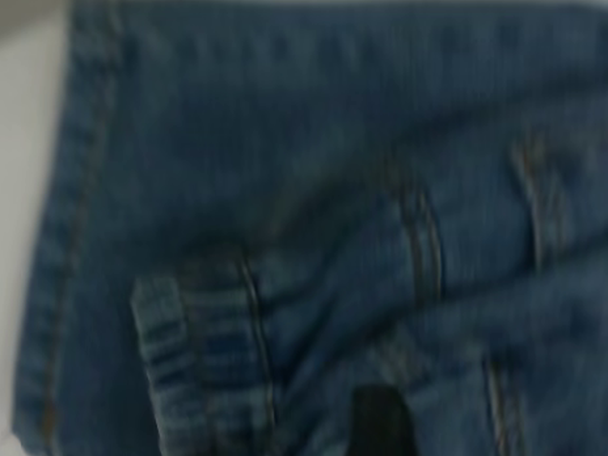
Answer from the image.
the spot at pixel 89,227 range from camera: 32 centimeters
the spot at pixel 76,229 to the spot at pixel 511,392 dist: 18 centimeters
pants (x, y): 378,205
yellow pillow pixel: no yellow pillow in view
